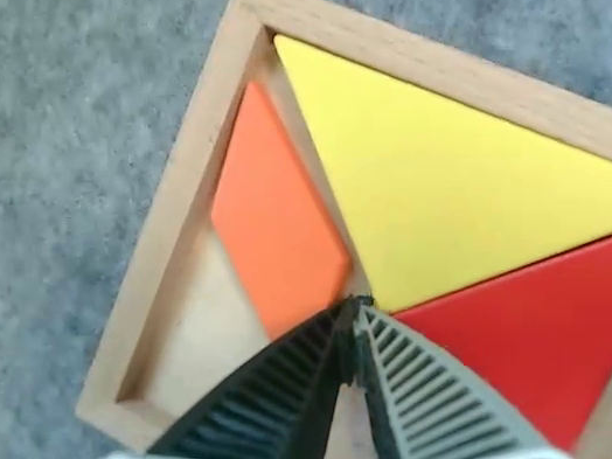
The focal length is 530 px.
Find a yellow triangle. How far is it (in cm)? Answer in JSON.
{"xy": [454, 196], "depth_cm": 11.6}
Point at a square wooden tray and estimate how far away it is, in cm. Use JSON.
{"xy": [185, 327], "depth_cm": 13.9}
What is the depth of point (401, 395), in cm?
9.4
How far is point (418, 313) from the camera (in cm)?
11.7
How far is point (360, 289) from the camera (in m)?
0.126
